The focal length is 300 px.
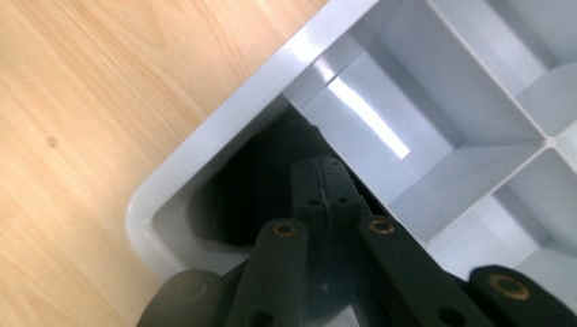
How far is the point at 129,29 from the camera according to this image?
0.161 meters

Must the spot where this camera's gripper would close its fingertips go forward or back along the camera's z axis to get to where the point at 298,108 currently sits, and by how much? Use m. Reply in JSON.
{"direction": "forward", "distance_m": 0.044}

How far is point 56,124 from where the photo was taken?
17.0 centimetres

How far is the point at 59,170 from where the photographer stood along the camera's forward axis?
17.4 cm

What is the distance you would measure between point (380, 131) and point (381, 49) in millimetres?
42

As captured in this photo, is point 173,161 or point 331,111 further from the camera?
point 331,111

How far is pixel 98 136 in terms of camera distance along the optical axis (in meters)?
0.170

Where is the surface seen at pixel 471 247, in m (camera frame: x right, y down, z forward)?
(0.102, 0.047, 0.164)

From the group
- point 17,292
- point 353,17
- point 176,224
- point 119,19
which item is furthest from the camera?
point 17,292

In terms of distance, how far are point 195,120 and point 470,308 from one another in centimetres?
15.1

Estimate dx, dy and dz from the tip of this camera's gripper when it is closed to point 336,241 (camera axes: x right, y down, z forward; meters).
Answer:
(0.004, 0.015, -0.032)

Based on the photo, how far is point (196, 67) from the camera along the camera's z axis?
162 millimetres

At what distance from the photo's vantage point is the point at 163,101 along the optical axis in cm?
16.5

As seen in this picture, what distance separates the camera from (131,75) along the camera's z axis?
16.5 centimetres

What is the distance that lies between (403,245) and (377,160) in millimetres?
102

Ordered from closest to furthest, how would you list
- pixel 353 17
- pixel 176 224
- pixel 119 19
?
pixel 353 17 → pixel 176 224 → pixel 119 19

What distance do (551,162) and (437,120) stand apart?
5.4cm

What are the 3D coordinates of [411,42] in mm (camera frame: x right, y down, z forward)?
(55, -53, 130)

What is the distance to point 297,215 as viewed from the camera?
0.078 metres

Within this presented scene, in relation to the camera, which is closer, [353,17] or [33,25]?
[353,17]

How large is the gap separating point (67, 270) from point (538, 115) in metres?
0.263

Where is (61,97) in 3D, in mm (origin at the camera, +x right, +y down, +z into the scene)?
(-130, -38, 168)

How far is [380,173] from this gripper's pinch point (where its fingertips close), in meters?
0.065

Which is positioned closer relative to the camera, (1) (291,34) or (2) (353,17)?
(2) (353,17)

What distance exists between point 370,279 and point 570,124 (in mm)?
100

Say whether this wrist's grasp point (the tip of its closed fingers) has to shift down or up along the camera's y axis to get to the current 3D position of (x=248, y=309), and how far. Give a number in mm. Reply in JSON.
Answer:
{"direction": "down", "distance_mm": 17}

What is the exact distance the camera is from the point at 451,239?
0.538 ft
